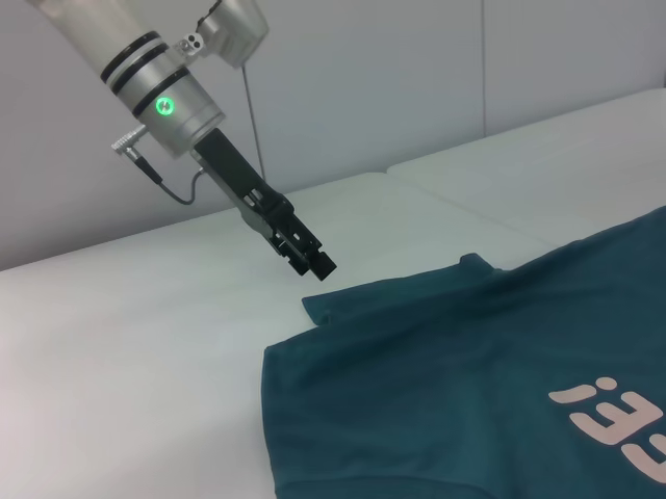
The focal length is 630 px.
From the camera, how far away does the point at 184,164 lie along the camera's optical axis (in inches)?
34.06

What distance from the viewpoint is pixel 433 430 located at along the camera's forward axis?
0.433 meters

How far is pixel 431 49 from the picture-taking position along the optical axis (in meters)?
0.956

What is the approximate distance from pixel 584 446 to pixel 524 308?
167mm

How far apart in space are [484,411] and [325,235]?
0.373 meters

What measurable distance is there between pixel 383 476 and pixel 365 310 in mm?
204

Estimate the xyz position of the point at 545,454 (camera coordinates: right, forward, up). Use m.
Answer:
(0.130, 0.400, -0.128)

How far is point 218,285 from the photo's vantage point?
0.683m

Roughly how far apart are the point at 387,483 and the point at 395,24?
70.6cm

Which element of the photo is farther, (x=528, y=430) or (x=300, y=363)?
(x=300, y=363)

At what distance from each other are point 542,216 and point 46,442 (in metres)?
0.554

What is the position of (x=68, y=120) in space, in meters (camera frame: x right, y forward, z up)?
(-0.334, 0.785, 0.162)

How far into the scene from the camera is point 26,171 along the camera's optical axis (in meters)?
0.788

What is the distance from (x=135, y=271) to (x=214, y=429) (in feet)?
1.083

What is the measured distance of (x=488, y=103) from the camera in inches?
40.85

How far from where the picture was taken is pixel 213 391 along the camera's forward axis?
511 mm

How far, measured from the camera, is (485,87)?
1.024 metres

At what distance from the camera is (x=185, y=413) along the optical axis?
0.490 meters

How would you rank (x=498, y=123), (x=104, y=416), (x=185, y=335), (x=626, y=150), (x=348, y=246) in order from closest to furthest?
(x=104, y=416) < (x=185, y=335) < (x=348, y=246) < (x=626, y=150) < (x=498, y=123)

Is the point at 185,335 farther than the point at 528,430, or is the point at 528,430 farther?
the point at 185,335

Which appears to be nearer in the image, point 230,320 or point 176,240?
point 230,320

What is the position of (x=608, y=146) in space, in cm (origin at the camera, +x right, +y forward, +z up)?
(39.4, 93.2, 15.5)

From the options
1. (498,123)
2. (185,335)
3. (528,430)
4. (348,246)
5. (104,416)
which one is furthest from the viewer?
(498,123)
